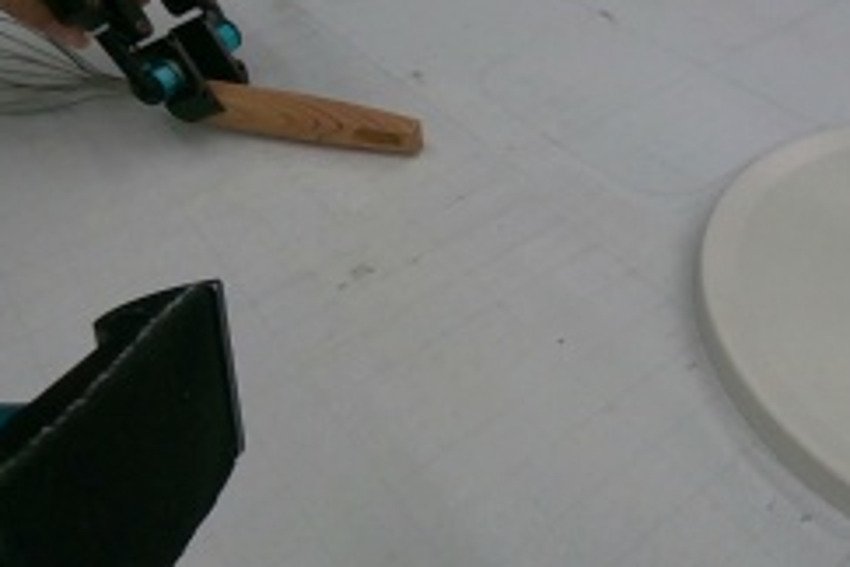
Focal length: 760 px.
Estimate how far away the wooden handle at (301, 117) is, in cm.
35.9
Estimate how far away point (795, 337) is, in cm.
24.4
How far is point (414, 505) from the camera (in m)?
0.221
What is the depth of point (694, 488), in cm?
22.1
